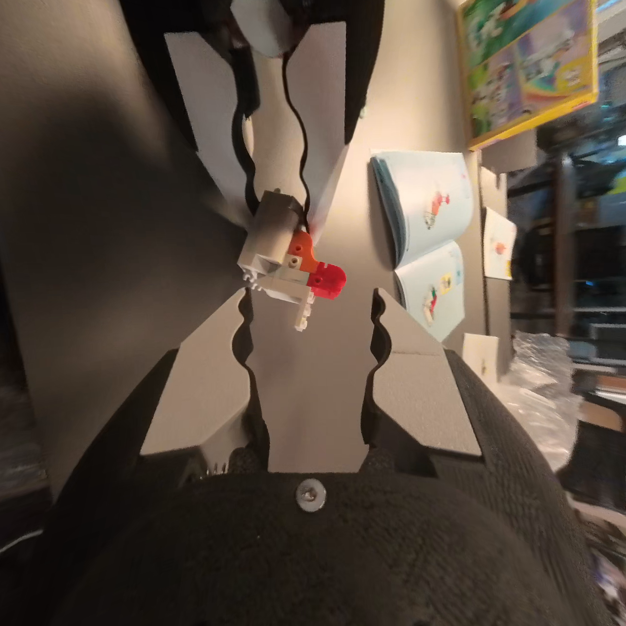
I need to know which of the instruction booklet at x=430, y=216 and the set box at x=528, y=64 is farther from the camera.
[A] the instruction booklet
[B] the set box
B
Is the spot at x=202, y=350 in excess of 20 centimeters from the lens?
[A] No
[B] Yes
A
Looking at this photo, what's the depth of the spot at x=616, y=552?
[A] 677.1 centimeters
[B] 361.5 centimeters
B
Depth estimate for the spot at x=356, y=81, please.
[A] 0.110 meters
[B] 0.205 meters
A
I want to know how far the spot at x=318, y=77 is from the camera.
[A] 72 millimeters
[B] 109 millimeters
B
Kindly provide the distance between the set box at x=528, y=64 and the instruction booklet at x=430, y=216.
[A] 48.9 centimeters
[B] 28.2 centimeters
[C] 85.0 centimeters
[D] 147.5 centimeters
B
